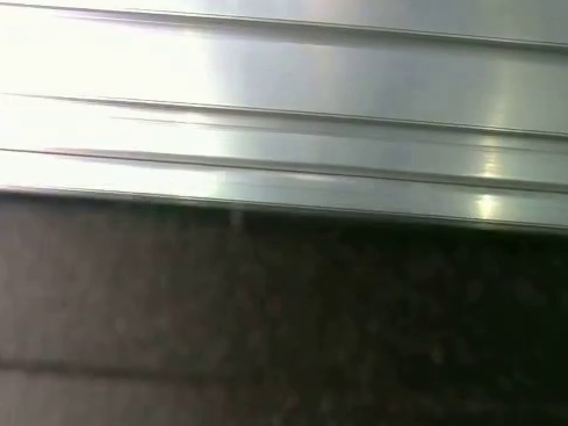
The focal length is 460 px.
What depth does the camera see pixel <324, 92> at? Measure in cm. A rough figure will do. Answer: 20 cm or so.
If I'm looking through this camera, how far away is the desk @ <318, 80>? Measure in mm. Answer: Approximately 197 mm.
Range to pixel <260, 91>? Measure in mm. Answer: Approximately 199 mm.
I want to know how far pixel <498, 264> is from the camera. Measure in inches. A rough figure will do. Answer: About 6 in.
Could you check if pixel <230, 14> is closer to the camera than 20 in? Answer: Yep.
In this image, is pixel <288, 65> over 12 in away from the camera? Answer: Nope.
